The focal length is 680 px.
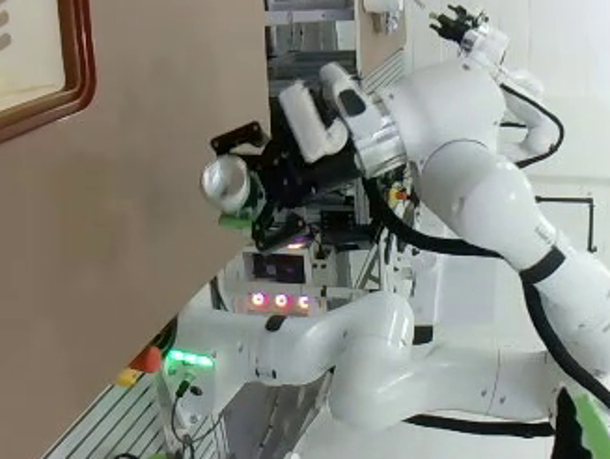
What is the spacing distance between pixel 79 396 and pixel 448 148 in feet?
1.541

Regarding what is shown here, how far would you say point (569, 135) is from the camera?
173.55 inches

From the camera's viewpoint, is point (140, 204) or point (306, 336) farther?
point (306, 336)

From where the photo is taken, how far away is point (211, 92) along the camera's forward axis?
0.914 metres

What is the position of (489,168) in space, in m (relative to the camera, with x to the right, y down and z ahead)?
(0.192, -0.065, 0.687)

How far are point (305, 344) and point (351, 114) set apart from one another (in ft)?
1.558

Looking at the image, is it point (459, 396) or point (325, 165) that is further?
point (459, 396)

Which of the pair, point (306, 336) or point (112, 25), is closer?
point (112, 25)

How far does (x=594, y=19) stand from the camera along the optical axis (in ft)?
13.409

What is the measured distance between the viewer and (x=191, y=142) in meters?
0.866

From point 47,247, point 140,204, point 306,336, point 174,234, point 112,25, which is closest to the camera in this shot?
point 47,247

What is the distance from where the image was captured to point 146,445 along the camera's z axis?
1.046m

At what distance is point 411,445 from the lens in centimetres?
411.5

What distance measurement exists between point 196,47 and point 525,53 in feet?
12.968

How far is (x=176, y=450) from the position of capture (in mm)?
1111

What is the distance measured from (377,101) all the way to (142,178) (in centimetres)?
27.8

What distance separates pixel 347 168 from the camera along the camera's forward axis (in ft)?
2.311

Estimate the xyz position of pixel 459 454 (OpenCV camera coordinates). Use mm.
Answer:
(963, 1394, 3968)

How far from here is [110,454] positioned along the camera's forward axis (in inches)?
37.00

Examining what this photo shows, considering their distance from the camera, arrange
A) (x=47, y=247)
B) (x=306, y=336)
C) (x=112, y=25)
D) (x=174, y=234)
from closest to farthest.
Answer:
1. (x=47, y=247)
2. (x=112, y=25)
3. (x=174, y=234)
4. (x=306, y=336)

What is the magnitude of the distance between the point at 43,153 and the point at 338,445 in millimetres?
3955

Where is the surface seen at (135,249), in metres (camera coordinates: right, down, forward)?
(-0.192, 0.021, 0.748)

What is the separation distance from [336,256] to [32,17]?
298.8cm
